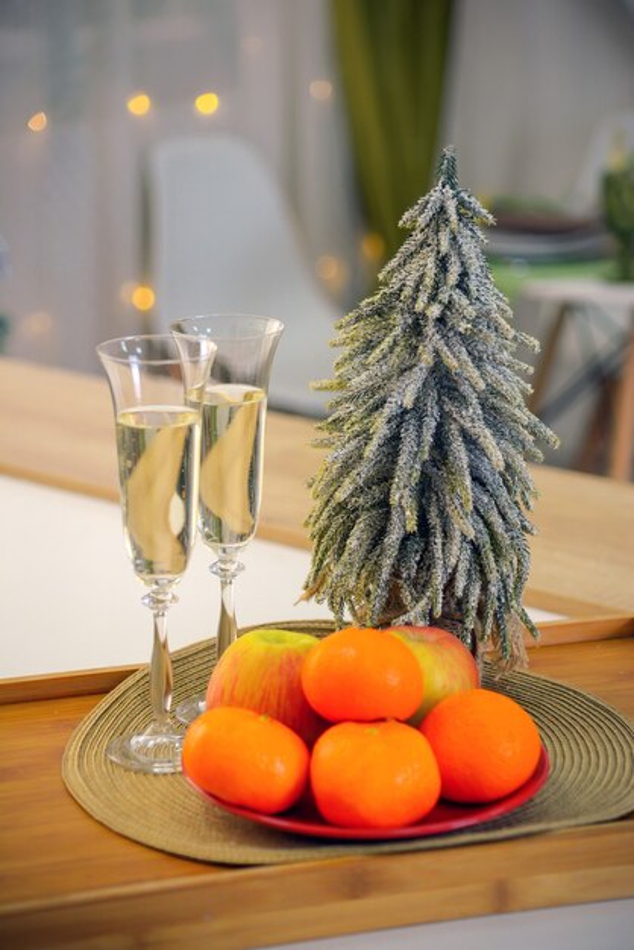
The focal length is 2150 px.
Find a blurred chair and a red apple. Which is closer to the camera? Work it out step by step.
Blurred chair: at (235, 257), depth ≈ 375.4 cm
Red apple: at (267, 679), depth ≈ 113.6 cm
Depths: 113.6 < 375.4
Closer: red apple
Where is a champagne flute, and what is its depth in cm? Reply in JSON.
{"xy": [158, 501], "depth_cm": 111.8}
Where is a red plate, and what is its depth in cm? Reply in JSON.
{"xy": [423, 829], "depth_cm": 107.4}
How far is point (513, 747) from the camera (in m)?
1.105
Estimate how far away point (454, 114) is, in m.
4.507
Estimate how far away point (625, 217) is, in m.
3.392
